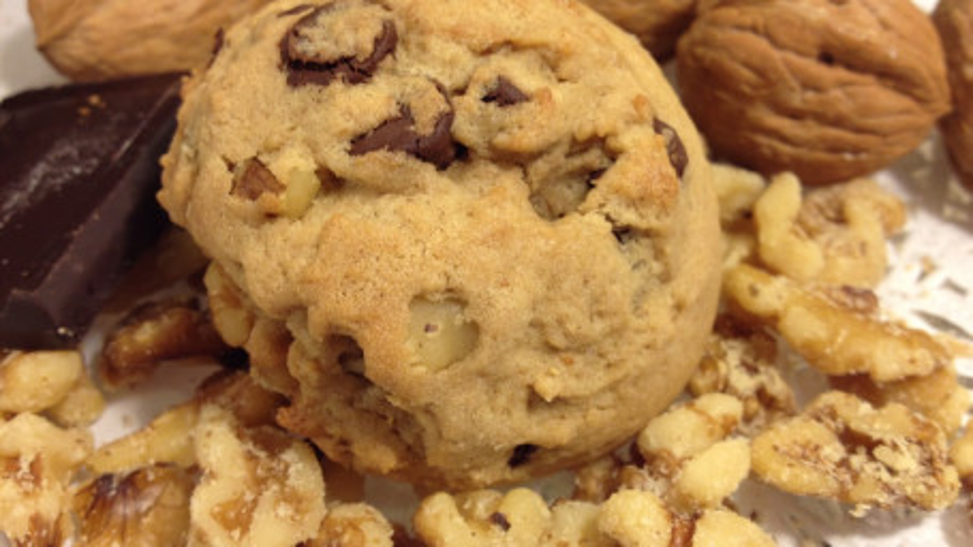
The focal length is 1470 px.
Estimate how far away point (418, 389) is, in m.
0.17
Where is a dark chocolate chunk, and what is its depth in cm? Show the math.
Position in the image: (411, 139)
Endpoints: (356, 137), (452, 139)
Apparent span = √((452 − 356)² + (139 − 137)²) = 96 px
Actual span ≈ 1.1 cm
Distance = focal length × actual span ÷ apparent span = 1470 × 1.1 ÷ 96 = 16.8 cm
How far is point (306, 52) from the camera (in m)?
0.18
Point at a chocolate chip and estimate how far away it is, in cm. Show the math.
Position in the image: (328, 67)
Endpoints: (281, 58), (394, 50)
Apparent span = √((394 − 281)² + (58 − 50)²) = 113 px
Actual span ≈ 1.4 cm
Distance = focal length × actual span ÷ apparent span = 1470 × 1.4 ÷ 113 = 18.2 cm
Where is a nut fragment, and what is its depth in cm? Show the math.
Position in the image: (835, 327)
Endpoints: (726, 283), (948, 364)
Apparent span = √((948 − 726)² + (364 − 283)²) = 236 px
Actual span ≈ 3.2 cm
Distance = focal length × actual span ÷ apparent span = 1470 × 3.2 ÷ 236 = 19.9 cm
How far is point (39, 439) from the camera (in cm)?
19.3
